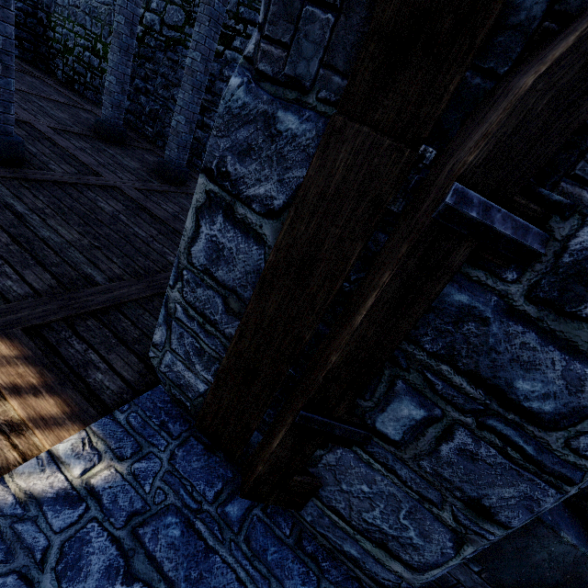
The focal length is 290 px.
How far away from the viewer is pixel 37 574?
135cm

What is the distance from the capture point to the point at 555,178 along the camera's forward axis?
1.00 metres

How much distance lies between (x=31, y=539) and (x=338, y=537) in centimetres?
164

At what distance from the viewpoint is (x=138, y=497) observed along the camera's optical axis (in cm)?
175

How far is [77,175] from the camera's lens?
16.6 ft

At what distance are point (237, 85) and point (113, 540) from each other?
2.44 meters

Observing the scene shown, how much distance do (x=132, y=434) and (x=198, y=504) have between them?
0.65 m

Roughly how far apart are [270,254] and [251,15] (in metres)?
9.62

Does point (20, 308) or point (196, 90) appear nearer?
point (20, 308)

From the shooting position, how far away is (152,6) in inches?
361

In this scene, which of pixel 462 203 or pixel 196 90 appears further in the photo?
pixel 196 90

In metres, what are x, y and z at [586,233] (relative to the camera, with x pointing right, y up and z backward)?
(1.00, 0.20, -1.00)

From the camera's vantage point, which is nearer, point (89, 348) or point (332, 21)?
point (332, 21)

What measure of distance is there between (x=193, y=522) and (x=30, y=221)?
382 cm

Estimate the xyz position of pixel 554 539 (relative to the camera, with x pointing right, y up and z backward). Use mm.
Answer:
(1383, -1305, -1562)

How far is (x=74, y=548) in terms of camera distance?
147 cm

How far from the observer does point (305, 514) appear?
1926 mm

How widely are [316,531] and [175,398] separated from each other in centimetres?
136

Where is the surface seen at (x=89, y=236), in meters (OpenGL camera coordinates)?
(-2.64, 0.74, -3.80)

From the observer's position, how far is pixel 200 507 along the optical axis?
1838mm

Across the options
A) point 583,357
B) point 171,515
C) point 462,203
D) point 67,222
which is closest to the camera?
point 462,203

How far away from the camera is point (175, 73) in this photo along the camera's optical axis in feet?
29.6

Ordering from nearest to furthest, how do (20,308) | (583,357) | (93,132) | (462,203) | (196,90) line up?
(462,203)
(583,357)
(20,308)
(196,90)
(93,132)
